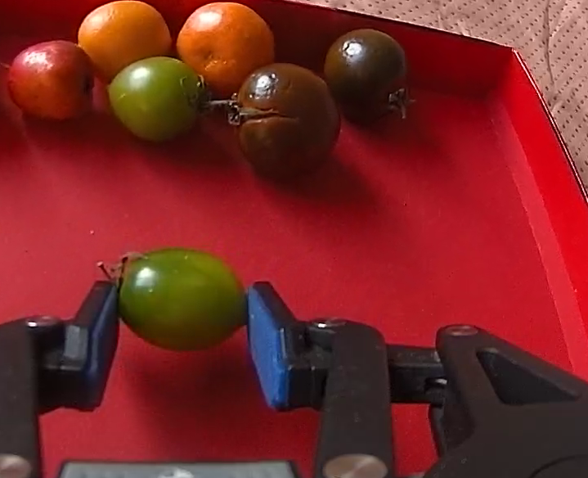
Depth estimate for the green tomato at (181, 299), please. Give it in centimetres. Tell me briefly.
Roughly 14.1cm from the viewpoint.
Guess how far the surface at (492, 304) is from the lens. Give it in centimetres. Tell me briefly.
Depth: 22.6cm.
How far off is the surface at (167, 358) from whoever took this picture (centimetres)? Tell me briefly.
17.9cm or so.
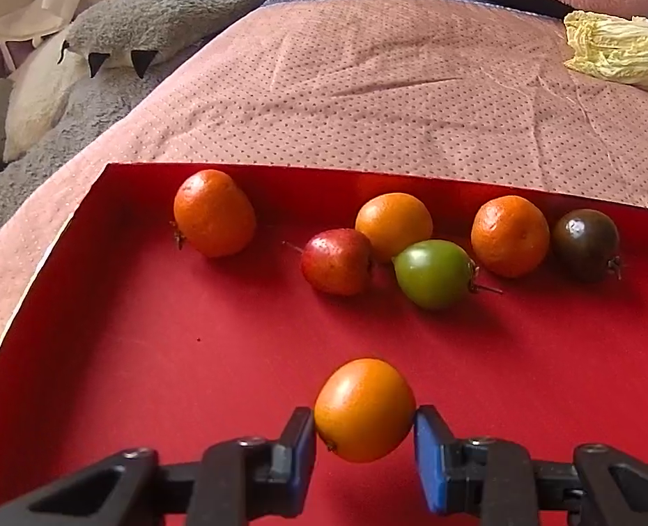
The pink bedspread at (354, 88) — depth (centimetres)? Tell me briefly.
I'd say 36.5cm.
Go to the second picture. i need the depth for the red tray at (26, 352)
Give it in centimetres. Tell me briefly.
Roughly 18.0cm.
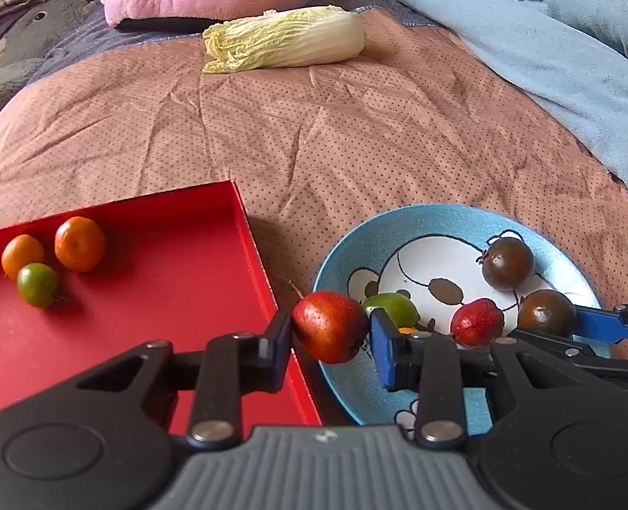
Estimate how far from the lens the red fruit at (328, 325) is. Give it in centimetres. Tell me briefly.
It's 14.0cm away.
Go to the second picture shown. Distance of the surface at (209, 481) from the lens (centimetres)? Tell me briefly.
Looks like 8.8cm.
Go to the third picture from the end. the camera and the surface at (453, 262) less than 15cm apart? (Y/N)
N
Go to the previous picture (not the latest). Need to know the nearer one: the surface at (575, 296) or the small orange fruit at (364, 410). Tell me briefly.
Closer: the small orange fruit at (364, 410)
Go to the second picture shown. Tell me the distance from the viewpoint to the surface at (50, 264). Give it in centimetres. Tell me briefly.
19.9cm from the camera.
